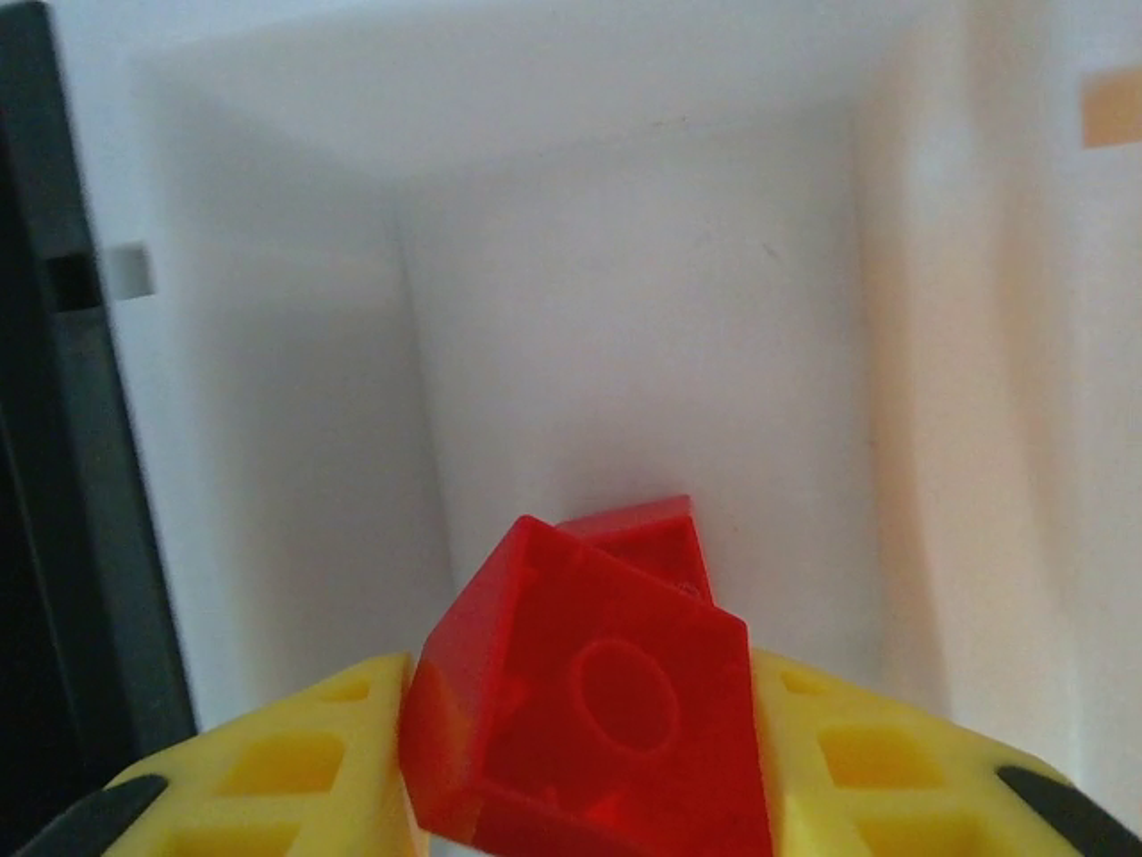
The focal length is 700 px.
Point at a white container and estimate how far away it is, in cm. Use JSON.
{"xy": [787, 263], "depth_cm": 14.6}
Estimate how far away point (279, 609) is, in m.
0.10
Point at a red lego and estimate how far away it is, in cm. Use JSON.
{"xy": [577, 722], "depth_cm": 6.5}
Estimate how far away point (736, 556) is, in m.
0.16
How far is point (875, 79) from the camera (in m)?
0.14
